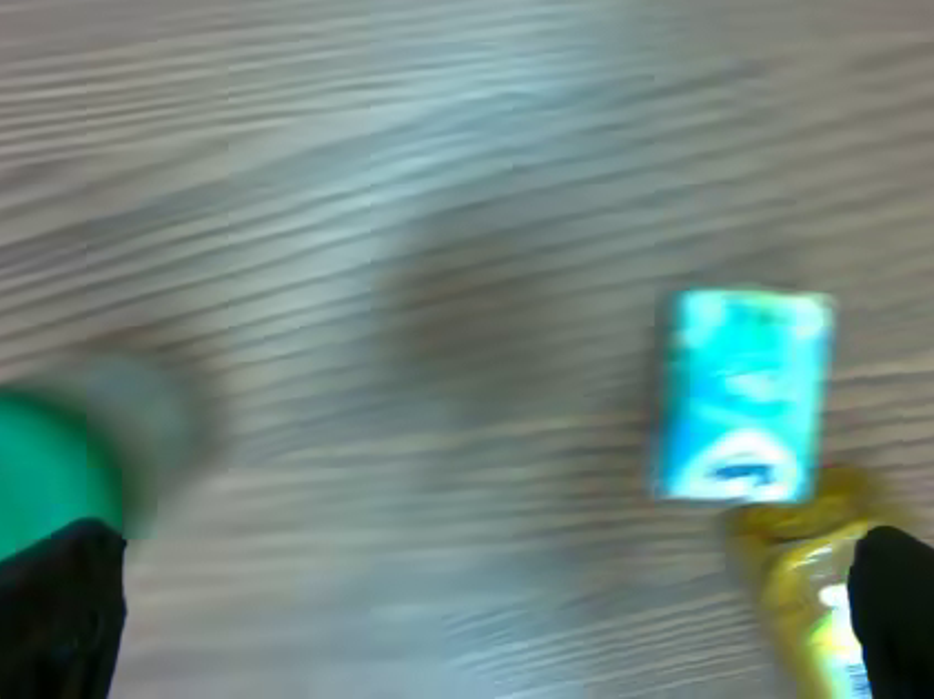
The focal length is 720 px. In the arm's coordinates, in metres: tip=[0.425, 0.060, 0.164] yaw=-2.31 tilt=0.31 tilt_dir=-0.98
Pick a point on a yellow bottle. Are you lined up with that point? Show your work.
Yellow bottle: at (790, 540)
Spot straight below the gripper: (474, 332)
Offset right in the picture: about 0.113 m
Offset up in the picture: about -0.072 m
Picture right, in the arm's axes = (cos(yaw), sin(yaw)) = (cos(-2.31), sin(-2.31)) = (-0.674, -0.739)
Picture up, in the arm's axes = (-sin(yaw), cos(yaw)) = (0.739, -0.674)
Move = offset right * picture right + offset up * picture up = 0.113 * (-0.674, -0.739) + (-0.072) * (0.739, -0.674) = (-0.129, -0.035) m
Target = tip + move = (0.425, 0.060) + (-0.129, -0.035) = (0.296, 0.025) m
Distance to move = sqrt((-0.129)^2 + (-0.035)^2) = 0.134 m
Lined up (within 0.02 m)? 0.134 >= 0.02, so no
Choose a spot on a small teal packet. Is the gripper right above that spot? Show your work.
Small teal packet: at (750, 336)
Spot straight below the gripper: (474, 332)
Offset right in the picture: about 0.093 m
Offset up in the picture: about 0.003 m
Picture right, in the arm's axes = (cos(yaw), sin(yaw)) = (cos(-2.31), sin(-2.31)) = (-0.674, -0.739)
Picture up, in the arm's axes = (-sin(yaw), cos(yaw)) = (0.739, -0.674)
Move = offset right * picture right + offset up * picture up = 0.093 * (-0.674, -0.739) + 0.003 * (0.739, -0.674) = (-0.060, -0.071) m
Target = tip + move = (0.425, 0.060) + (-0.060, -0.071) = (0.365, -0.011) m
Distance to move = sqrt((-0.060)^2 + (-0.071)^2) = 0.093 m
Lined up (within 0.02 m)? 0.093 >= 0.02, so no
